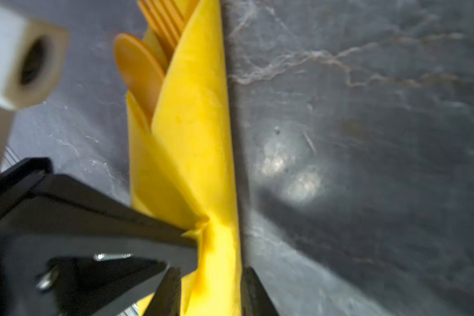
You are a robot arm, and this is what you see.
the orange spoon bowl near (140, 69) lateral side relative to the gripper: left
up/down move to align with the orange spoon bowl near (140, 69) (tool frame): up by 3 in
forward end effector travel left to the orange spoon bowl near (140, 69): 2 in
